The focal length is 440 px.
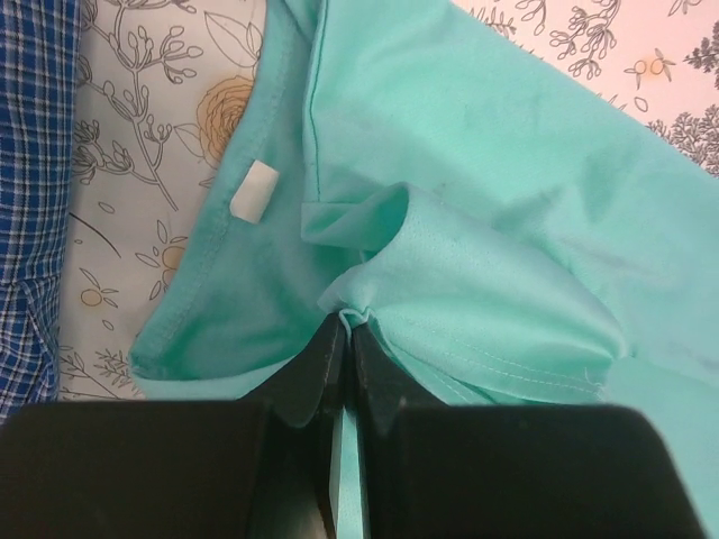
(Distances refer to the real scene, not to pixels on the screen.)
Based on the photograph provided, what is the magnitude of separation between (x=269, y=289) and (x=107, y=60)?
0.11 m

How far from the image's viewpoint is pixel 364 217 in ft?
0.58

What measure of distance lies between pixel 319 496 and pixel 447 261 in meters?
0.12

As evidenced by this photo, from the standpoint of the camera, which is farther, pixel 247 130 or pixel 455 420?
pixel 247 130

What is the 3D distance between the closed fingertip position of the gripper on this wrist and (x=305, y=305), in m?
0.05

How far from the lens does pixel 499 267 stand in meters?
0.17

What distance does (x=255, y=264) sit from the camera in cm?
19.5

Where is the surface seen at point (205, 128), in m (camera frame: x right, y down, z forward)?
(-0.061, -0.061, 0.185)

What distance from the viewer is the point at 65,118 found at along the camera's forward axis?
0.15 m

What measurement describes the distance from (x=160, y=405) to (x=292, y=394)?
5.0cm

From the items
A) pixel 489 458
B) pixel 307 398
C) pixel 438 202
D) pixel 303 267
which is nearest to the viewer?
pixel 489 458

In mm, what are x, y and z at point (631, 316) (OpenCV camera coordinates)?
(150, 23, 232)

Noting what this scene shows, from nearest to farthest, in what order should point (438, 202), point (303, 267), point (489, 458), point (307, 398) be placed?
point (489, 458) → point (307, 398) → point (438, 202) → point (303, 267)

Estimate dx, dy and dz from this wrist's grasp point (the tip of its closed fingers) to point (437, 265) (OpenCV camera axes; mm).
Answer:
(34, -21, 15)

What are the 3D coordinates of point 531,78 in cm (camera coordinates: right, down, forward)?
(8.2, -8.8, 19.6)

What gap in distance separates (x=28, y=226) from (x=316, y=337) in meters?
0.11

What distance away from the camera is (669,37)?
0.20 metres

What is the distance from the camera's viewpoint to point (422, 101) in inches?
7.56

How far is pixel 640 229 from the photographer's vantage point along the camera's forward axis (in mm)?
222

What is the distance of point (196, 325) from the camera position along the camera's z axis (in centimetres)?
20.0

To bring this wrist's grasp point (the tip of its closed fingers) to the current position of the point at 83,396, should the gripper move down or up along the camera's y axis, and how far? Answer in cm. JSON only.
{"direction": "down", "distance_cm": 4.1}

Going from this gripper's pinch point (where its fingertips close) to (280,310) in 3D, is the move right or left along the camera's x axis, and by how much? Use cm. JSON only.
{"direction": "left", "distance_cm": 3.0}

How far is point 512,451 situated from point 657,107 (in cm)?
24.8

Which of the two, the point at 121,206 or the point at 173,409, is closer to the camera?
the point at 173,409

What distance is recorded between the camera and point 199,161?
188 mm

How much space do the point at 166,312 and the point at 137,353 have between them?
24 millimetres

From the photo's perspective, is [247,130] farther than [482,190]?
No
